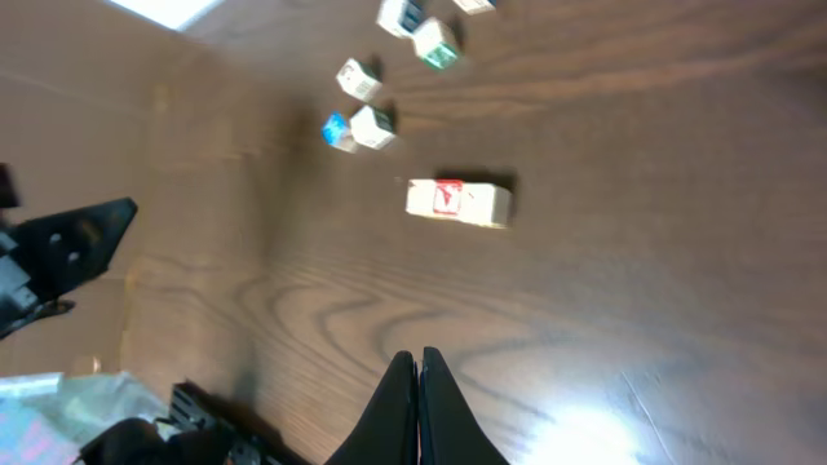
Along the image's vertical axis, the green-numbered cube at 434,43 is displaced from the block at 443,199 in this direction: up.
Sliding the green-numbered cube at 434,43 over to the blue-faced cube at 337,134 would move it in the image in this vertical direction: down.
